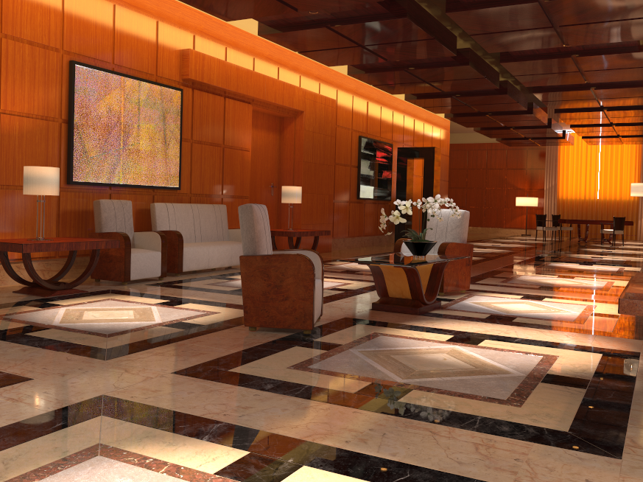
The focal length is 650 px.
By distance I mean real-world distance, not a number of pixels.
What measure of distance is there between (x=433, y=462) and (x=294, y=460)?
1.74 ft

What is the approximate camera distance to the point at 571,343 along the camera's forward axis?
4918mm

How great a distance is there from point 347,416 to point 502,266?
8.92m

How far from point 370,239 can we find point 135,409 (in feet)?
42.7

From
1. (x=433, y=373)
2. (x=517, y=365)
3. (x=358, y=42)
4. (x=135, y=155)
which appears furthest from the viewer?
(x=358, y=42)

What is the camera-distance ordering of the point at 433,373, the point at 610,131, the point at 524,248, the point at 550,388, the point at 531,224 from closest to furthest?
1. the point at 550,388
2. the point at 433,373
3. the point at 524,248
4. the point at 610,131
5. the point at 531,224

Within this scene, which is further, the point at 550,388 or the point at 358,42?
the point at 358,42

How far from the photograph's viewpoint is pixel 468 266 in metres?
7.60

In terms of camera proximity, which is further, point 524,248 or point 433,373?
point 524,248

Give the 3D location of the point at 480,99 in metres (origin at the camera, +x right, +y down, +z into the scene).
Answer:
(3.32, -2.96, 13.62)

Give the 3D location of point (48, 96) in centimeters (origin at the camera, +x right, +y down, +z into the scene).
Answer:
(-311, -165, 731)

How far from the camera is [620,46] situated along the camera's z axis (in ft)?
30.9

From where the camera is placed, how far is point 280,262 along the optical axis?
15.9 ft

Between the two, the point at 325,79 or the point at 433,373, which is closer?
the point at 433,373

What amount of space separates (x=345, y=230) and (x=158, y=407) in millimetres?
11514

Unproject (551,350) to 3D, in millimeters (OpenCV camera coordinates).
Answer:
(1609, 764, 4635)

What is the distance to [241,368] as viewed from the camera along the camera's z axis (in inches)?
151

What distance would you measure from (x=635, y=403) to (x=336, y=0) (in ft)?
17.8

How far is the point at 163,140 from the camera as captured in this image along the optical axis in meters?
8.99

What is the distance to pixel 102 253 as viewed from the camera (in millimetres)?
7417

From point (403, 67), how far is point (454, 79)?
1.17 metres

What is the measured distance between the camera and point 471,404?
3.30 metres

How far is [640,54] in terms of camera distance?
943 centimetres
